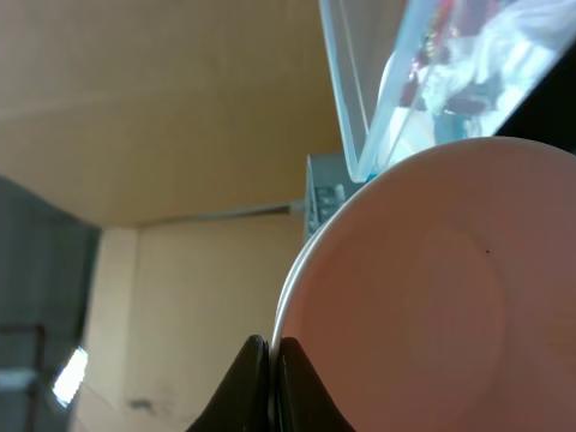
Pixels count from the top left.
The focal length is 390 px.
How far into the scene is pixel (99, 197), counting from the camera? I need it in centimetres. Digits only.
97

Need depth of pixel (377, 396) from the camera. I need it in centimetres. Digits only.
12

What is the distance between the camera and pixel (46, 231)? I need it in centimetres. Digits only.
268

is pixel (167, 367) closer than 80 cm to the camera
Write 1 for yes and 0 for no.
0

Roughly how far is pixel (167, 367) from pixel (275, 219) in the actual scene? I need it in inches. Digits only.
24

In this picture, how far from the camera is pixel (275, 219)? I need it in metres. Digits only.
1.36

